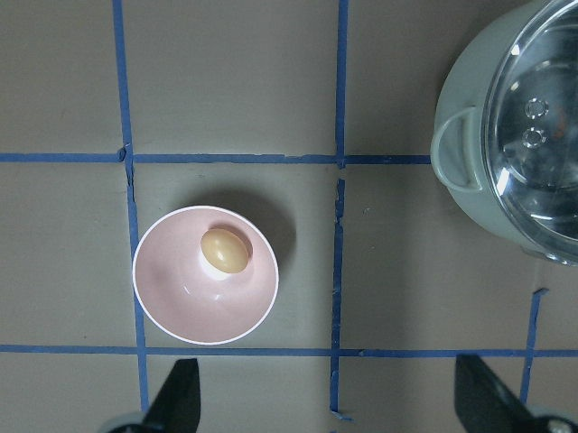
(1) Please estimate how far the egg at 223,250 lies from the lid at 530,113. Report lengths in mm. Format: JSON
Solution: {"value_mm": 344}
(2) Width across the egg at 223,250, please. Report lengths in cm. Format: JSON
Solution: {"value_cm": 4.1}
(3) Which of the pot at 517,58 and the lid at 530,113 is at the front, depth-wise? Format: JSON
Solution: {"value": "pot"}
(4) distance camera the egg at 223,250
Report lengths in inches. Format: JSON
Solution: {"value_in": 17.8}
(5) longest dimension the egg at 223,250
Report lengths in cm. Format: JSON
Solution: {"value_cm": 5.8}
